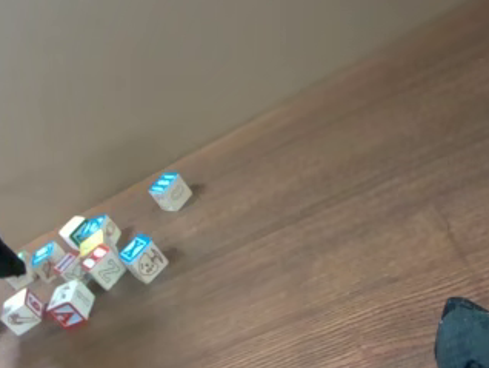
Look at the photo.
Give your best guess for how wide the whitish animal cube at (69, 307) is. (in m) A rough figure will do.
Around 0.04 m across.
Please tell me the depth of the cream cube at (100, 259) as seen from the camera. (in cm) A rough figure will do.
It's 49 cm away.
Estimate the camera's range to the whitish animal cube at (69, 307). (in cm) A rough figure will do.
I'd say 47 cm.
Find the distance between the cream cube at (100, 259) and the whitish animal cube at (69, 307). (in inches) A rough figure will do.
Roughly 2 in.
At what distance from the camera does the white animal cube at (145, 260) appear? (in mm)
Roughly 461 mm from the viewpoint.
